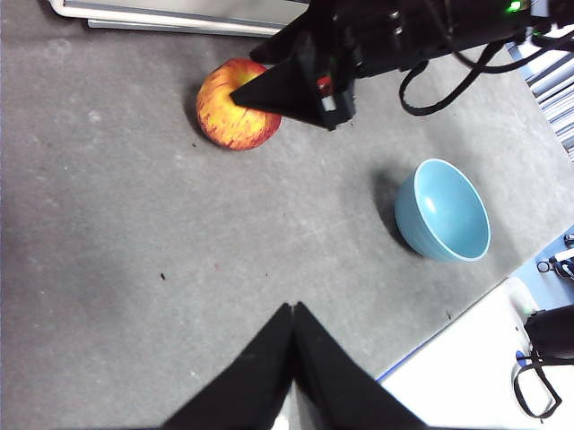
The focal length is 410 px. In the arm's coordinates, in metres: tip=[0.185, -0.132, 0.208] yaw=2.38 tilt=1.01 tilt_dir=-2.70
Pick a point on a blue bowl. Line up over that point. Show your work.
Blue bowl: pixel (443, 210)
Spot straight below the gripper: (146, 398)
Gap right in the image ≈ 0.314 m
Gap up in the image ≈ 0.233 m
Image right, in the arm's axes = (cos(yaw), sin(yaw)) = (cos(2.38), sin(2.38)) = (-0.724, 0.690)
Image up, in the arm's axes = (-sin(yaw), cos(yaw)) = (-0.690, -0.724)
Move = gap right × image right + gap up × image up = 0.314 × (-0.724, 0.690) + 0.233 × (-0.690, -0.724) = (-0.388, 0.048) m
Goal = tip + move = (0.185, -0.132) + (-0.388, 0.048) = (-0.203, -0.084) m
Length of the move = √((-0.388)² + 0.048²) = 0.391 m
Lined up before the move (within 0.02 m)? 0.391 ≥ 0.02, so no
